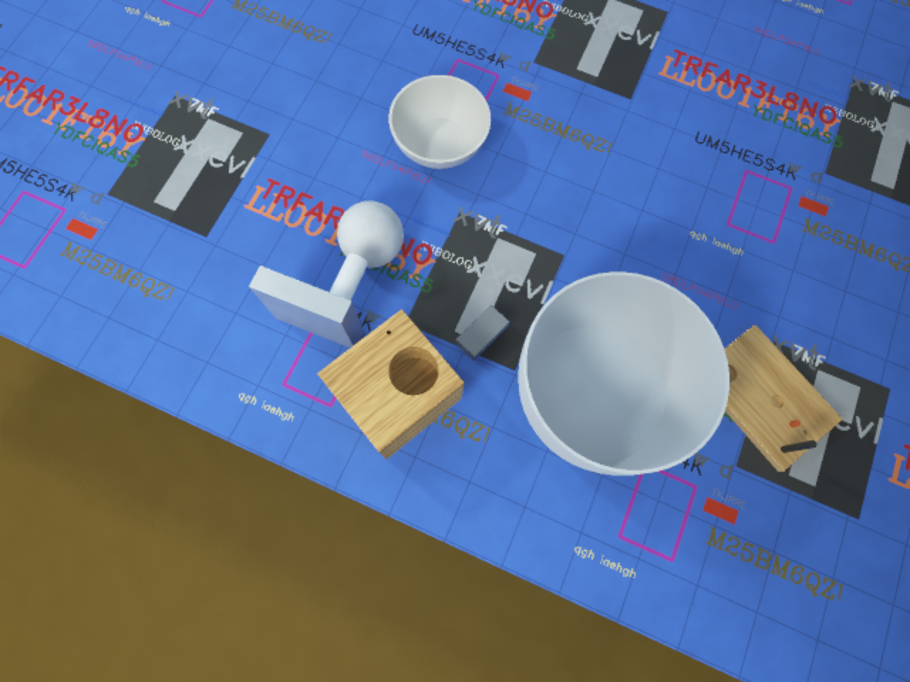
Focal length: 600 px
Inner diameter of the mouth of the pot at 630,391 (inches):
6.6
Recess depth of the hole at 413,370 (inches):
1.6
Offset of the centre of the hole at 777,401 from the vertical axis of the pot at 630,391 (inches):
7.0
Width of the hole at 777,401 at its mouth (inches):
0.5
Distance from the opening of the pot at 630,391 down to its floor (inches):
3.9
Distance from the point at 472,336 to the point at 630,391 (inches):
6.6
